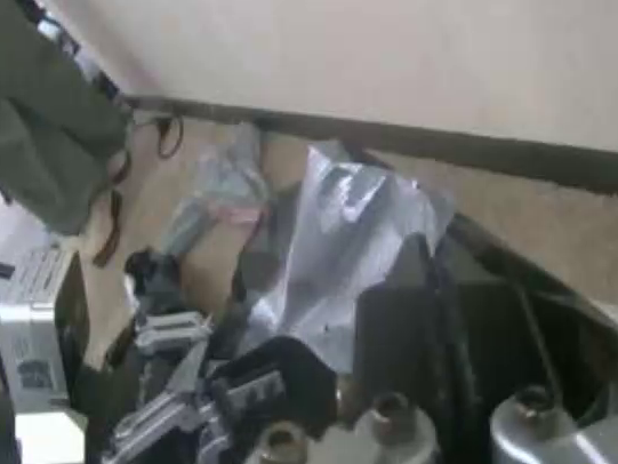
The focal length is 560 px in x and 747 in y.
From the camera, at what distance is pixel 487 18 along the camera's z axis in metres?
0.617

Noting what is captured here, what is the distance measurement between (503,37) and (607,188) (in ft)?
0.659

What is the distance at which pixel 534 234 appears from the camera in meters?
0.711

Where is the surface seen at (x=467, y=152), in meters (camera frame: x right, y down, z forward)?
(0.241, -0.089, 0.819)

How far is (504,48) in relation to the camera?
0.630m

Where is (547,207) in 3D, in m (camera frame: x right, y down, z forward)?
(0.323, -0.025, 0.716)

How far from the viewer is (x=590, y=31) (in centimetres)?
53.4

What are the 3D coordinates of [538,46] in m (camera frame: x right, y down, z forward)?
(0.255, -0.154, 0.593)

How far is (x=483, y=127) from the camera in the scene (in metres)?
0.762

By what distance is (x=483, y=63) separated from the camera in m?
0.673

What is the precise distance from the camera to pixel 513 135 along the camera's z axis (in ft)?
2.395

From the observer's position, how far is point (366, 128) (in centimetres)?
98.5

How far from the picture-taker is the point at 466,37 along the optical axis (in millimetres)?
659
